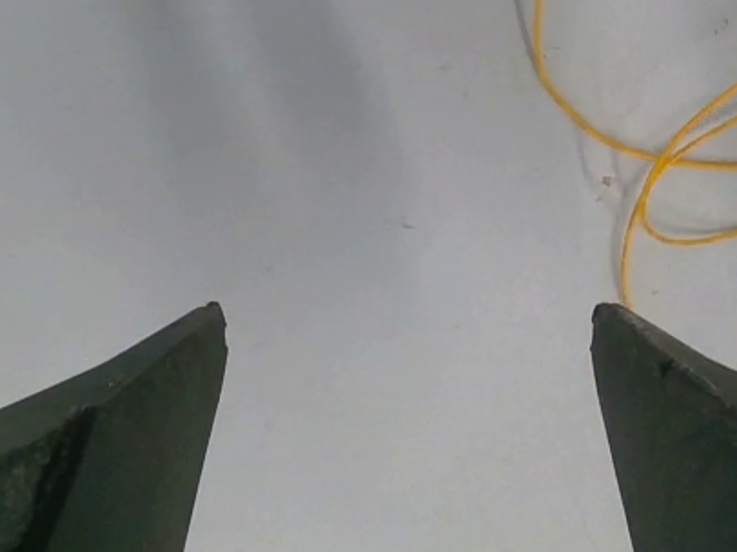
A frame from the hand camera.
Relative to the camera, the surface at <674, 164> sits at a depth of twenty-three centimetres.
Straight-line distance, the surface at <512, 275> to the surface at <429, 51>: eight centimetres.
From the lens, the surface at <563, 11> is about twenty-two centimetres away.
